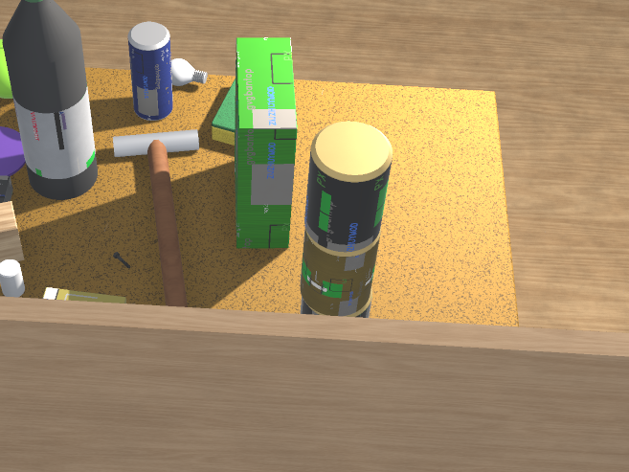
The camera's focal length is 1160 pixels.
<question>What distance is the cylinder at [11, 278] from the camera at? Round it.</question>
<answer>~1.3 m</answer>
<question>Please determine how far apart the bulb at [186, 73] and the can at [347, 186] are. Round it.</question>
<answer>~0.6 m</answer>
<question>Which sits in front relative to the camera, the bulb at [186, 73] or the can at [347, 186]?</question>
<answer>the can</answer>
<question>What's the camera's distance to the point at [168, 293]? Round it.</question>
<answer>~1.4 m</answer>
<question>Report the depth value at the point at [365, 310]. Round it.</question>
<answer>~1.2 m</answer>
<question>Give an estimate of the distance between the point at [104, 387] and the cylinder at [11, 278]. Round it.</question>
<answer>~0.5 m</answer>
